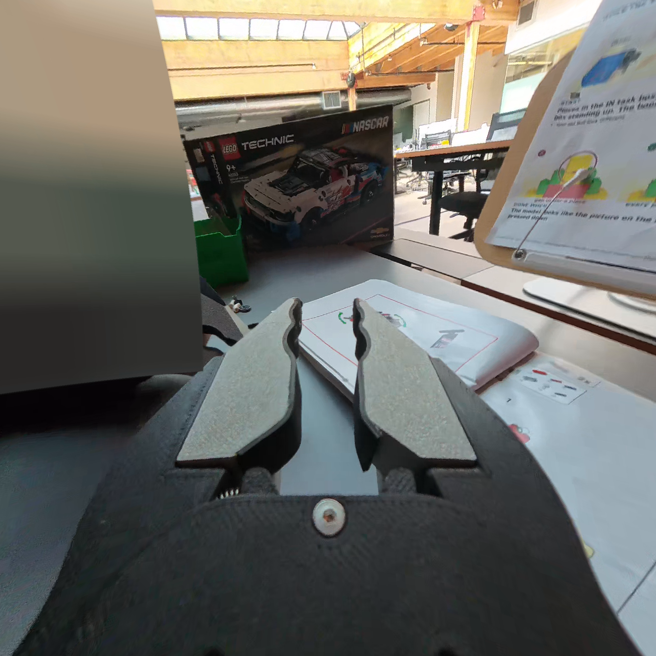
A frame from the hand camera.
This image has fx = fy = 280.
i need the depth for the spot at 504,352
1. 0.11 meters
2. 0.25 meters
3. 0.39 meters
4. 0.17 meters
2
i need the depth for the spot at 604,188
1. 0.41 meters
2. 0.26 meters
2
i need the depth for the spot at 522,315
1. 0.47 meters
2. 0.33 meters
2
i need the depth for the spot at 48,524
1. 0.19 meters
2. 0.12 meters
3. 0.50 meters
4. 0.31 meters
1
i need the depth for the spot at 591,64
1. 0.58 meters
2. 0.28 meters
2
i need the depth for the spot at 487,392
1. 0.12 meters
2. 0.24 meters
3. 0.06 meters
2
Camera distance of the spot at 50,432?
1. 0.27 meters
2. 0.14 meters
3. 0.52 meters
1
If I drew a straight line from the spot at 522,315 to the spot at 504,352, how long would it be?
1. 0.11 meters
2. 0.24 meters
1
